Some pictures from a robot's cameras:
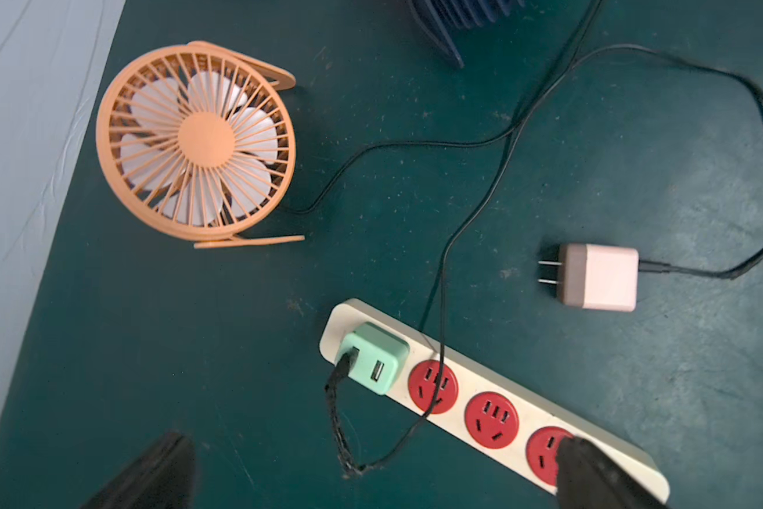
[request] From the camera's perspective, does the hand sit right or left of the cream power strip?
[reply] left
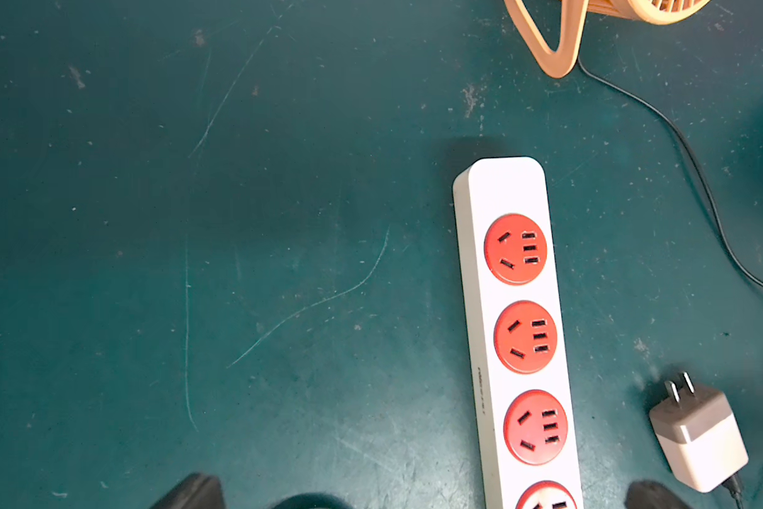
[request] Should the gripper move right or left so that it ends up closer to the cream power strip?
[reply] right
